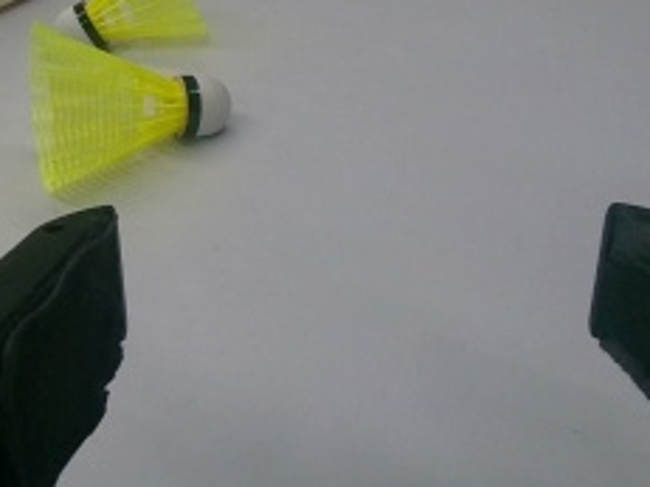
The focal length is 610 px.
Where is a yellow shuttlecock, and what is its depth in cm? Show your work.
Pixel: (113, 108)
Edge pixels: (35, 108), (229, 108)
Size in the image = 229 - 35 = 194 px
Real size: about 7.6 cm
Depth = focal length * real size / size in the image = 610 * 7.6 / 194 = 23.9 cm
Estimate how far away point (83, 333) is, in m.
0.08
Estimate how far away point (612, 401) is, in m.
0.16
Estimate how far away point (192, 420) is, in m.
0.16
